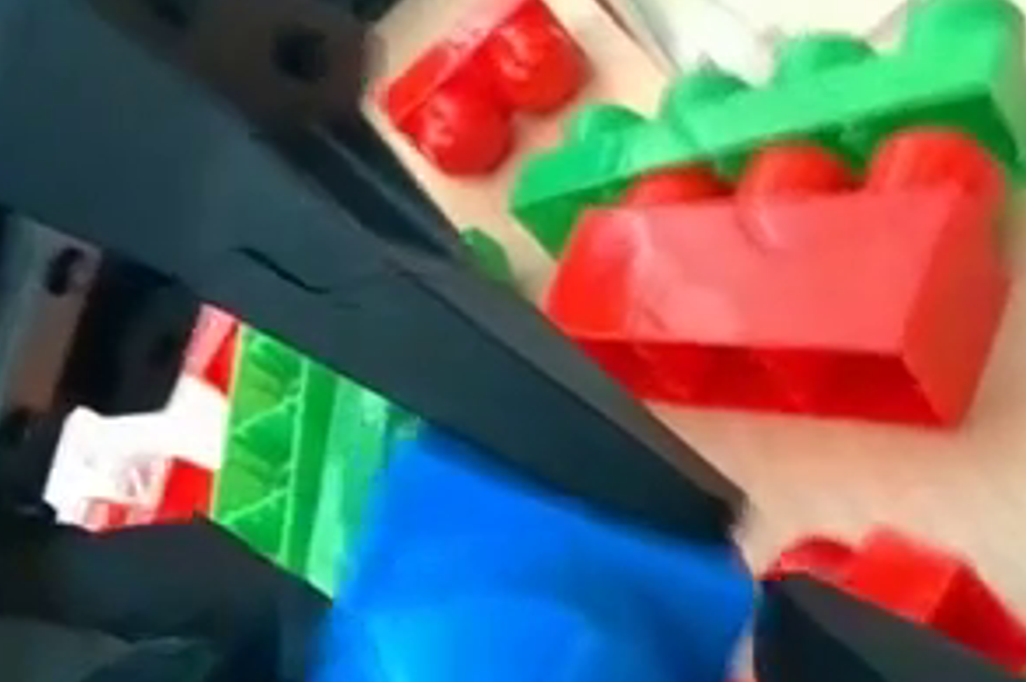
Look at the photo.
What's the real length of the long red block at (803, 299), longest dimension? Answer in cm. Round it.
10 cm.
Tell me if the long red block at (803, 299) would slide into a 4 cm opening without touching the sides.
No.
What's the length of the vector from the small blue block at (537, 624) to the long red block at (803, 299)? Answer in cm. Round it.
17 cm.
